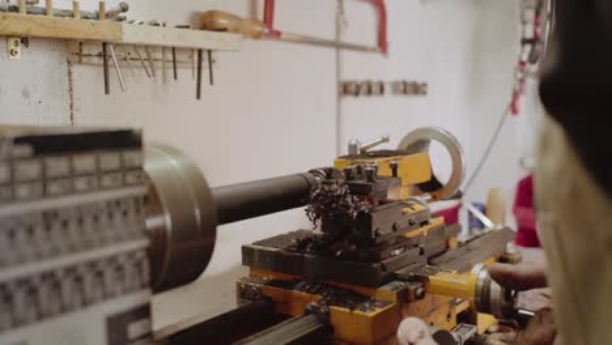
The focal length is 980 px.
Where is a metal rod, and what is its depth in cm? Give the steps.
Pixel: (262, 196)
Endpoints: (217, 207), (318, 183)
Size in the image = sqrt((318 - 217)^2 + (207 - 183)^2) = 104 px
Actual size: about 15.6 cm
Distance = focal length * actual size / size in the image = 980 * 15.6 / 104 = 147.0 cm
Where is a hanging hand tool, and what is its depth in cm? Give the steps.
Pixel: (264, 32)
Endpoints: (202, 18), (377, 51)
Size in the image = sqrt((377 - 202)^2 + (51 - 18)^2) = 178 px
Actual size: about 37.9 cm
Distance = focal length * actual size / size in the image = 980 * 37.9 / 178 = 208.7 cm
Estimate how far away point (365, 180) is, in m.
1.591
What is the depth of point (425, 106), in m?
3.151
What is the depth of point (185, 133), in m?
2.101
